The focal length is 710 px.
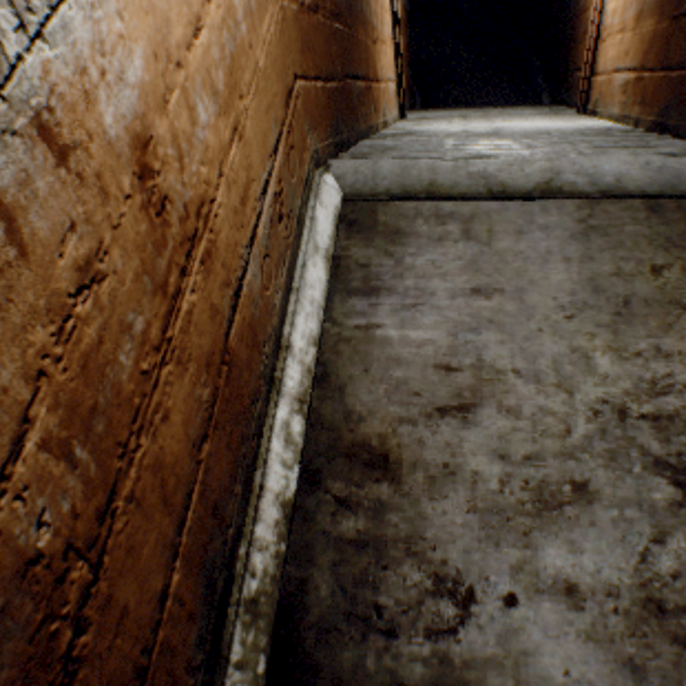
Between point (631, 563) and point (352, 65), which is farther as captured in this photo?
point (352, 65)

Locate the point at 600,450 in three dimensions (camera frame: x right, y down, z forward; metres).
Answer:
(0.79, 0.32, 2.22)

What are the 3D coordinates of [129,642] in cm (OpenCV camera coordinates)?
(-39, 54, 136)

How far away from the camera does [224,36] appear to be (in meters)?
1.72

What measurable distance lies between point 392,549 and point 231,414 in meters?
0.65

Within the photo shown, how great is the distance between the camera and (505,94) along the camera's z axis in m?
9.00

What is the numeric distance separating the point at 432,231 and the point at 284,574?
4.65 feet

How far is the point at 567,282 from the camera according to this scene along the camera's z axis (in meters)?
2.59

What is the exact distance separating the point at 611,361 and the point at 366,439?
864 millimetres

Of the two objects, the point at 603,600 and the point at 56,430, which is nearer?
the point at 56,430

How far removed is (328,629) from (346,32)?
281 cm

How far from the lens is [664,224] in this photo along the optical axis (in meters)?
2.69

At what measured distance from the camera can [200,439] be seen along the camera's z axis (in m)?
1.67

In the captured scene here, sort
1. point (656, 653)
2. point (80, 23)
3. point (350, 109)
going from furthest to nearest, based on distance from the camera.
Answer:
point (350, 109), point (656, 653), point (80, 23)

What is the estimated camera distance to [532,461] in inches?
87.7

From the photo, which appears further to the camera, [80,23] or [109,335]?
[109,335]

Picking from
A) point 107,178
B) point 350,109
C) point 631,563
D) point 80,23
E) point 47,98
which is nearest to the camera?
point 47,98

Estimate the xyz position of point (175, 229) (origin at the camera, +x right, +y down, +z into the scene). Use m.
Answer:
(-0.35, -0.25, 1.48)

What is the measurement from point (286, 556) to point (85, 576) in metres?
1.03

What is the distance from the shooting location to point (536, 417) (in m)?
2.31

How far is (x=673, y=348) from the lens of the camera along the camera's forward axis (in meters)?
2.38

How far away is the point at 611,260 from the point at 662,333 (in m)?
0.35

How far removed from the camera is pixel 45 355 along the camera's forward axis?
103 centimetres
